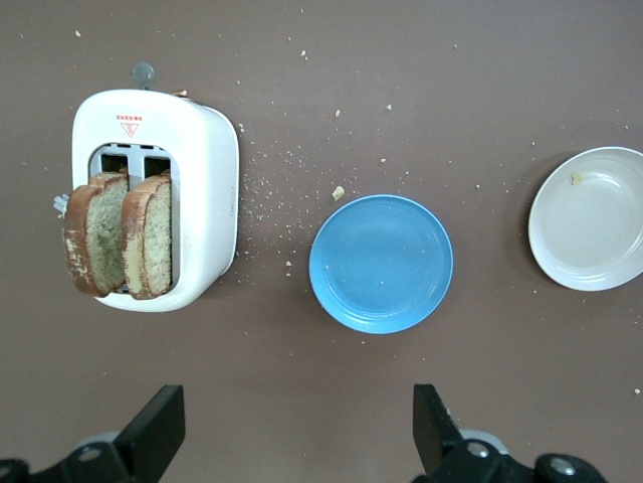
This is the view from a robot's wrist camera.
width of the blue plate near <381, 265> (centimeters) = 19.9
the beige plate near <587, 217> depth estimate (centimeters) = 54.4
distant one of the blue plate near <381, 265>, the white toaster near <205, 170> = blue plate
